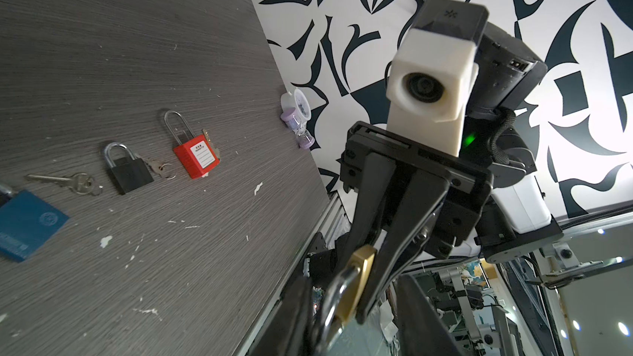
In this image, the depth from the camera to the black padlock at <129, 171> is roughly 26.2 centimeters.
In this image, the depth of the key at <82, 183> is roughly 23.1 centimeters.
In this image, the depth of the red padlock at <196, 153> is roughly 33.6 centimeters.
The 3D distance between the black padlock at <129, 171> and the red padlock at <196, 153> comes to 7.9 centimeters.
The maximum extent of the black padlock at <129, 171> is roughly 5.2 centimeters.
